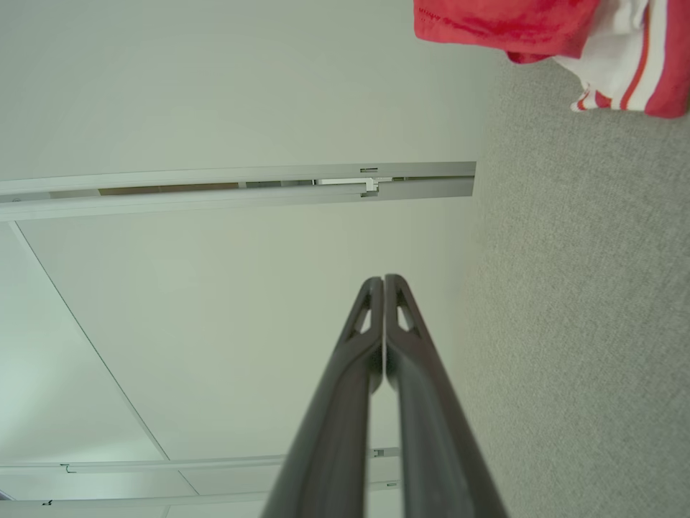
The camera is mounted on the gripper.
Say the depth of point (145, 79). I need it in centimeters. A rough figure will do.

66 centimeters

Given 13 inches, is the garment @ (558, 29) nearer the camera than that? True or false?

true

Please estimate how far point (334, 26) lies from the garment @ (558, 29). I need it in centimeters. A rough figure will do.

55 centimeters

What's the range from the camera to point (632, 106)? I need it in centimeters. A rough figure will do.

14 centimeters

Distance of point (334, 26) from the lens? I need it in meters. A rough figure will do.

0.59 meters

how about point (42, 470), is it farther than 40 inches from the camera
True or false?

true

